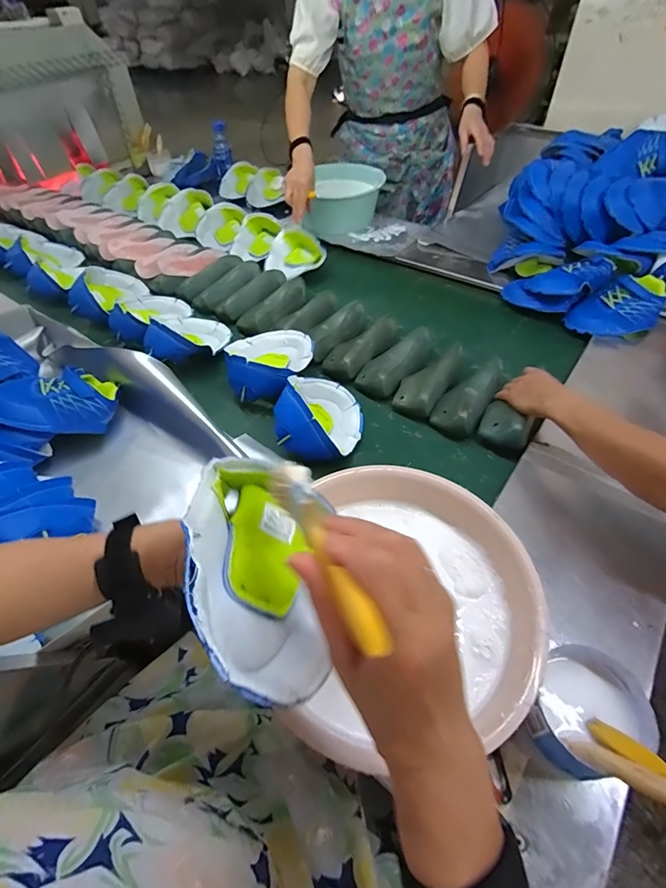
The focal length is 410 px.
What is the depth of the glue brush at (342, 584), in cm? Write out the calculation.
Opposite edges: (282, 464), (383, 658)
Physical size across the view ≈ 12.7 cm
Size in pixels = sqrt((383 - 282)^2 + (658 - 464)^2) = 219 px
Depth = focal length * physical size / size in pixels = 410 * 12.7 / 219 = 23.8 cm
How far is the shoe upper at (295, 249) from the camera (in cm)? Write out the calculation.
Opposite edges: (272, 242), (322, 264)
Physical size across the view ≈ 15.8 cm
Size in pixels = sqrt((322 - 272)^2 + (264 - 242)^2) = 55 px
Depth = focal length * physical size / size in pixels = 410 * 15.8 / 55 = 117.8 cm
